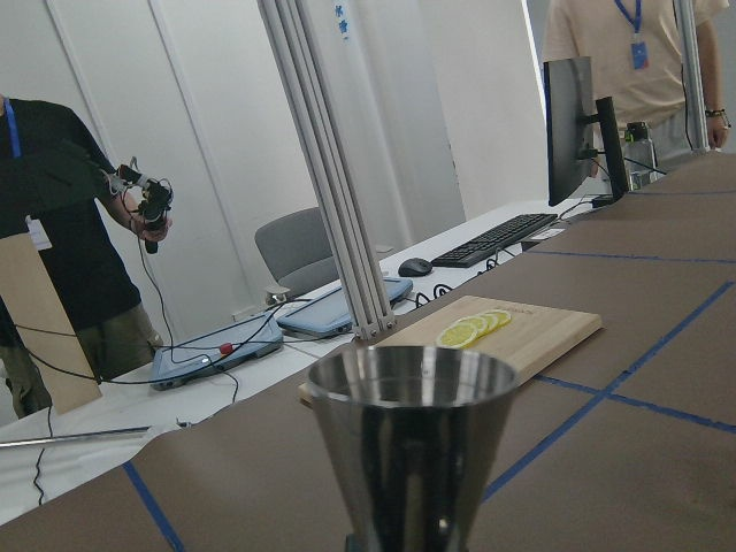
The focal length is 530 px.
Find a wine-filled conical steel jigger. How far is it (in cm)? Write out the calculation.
Pixel: (412, 416)
Opposite edges: (328, 449), (495, 449)
Size in the image = 495 - 328 = 167 px
True size ≈ 6.0 cm
Distance = focal length · true size / size in the image = 530 · 6.0 / 167 = 19.0 cm
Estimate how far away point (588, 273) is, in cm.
88.2
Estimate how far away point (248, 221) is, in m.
2.809
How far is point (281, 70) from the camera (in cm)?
73.7
